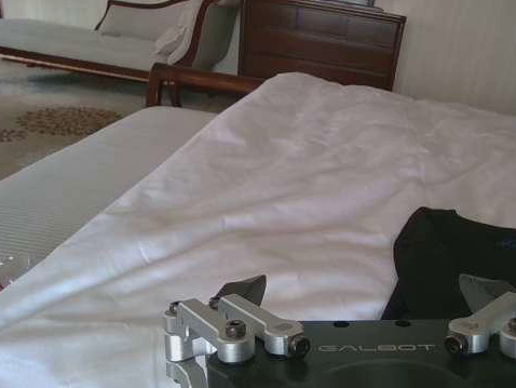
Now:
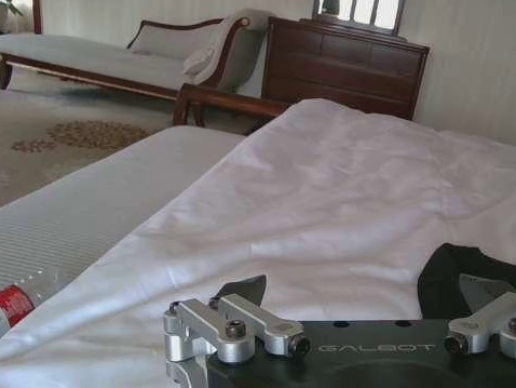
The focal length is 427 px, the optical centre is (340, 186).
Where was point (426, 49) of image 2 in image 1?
[403, 18]
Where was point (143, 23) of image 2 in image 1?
[109, 3]
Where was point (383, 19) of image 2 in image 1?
out of view
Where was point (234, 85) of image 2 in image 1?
[210, 64]
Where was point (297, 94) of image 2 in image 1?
[273, 69]
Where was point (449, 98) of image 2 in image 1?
[428, 68]
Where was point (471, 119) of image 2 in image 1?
[451, 88]
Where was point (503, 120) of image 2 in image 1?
[483, 88]
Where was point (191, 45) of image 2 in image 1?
[162, 25]
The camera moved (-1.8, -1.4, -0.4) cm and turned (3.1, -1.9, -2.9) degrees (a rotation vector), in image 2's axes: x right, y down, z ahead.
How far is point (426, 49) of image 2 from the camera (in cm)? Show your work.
Same point in image 1: (403, 18)
Lens distortion: small
With the camera's turn undone = (403, 18) rotated by (-3.1, 1.9, 2.9) degrees = (424, 47)
Disparity in x = 424 - 426 = -2 px, too small to triangulate
Depth ≈ 298.4 cm
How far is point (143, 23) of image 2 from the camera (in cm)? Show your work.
Same point in image 1: (109, 3)
Lens distortion: small
With the camera's turn undone = (109, 3) rotated by (-3.1, 1.9, 2.9) degrees = (140, 22)
Disparity in x = 140 - 143 = -3 px, too small to triangulate
Depth ≈ 349.0 cm
